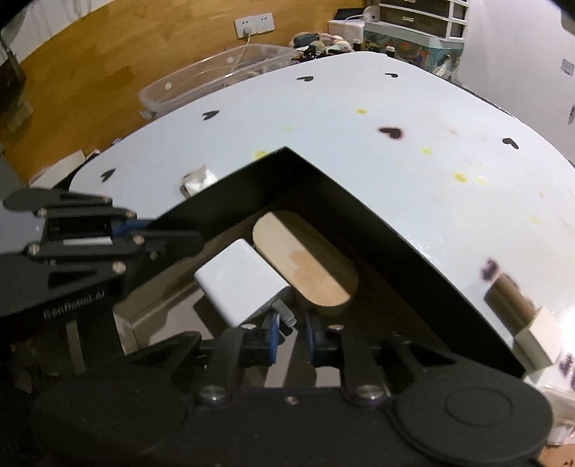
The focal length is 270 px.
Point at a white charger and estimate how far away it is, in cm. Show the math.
Position in the image: (240, 287)
Opposite edges: (221, 316), (277, 273)
Apparent span = √((277 - 221)² + (316 - 273)²) = 71 px
Actual span ≈ 4.0 cm
Depth = focal length × actual span / apparent span = 270 × 4.0 / 71 = 15.2 cm
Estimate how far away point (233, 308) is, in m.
0.141
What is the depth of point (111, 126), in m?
0.776
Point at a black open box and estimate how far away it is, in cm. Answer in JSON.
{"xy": [323, 187], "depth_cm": 16.1}
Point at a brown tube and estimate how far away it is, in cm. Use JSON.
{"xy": [510, 298], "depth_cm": 15.1}
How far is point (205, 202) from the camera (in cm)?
16.7
